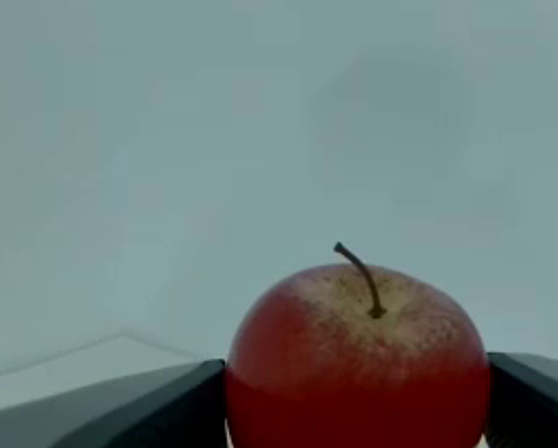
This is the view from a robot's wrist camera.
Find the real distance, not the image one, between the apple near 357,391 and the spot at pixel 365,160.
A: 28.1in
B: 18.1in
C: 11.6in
B

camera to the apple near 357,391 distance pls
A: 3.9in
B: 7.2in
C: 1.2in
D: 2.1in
D

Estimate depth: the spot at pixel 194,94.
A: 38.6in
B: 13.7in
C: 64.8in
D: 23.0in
D

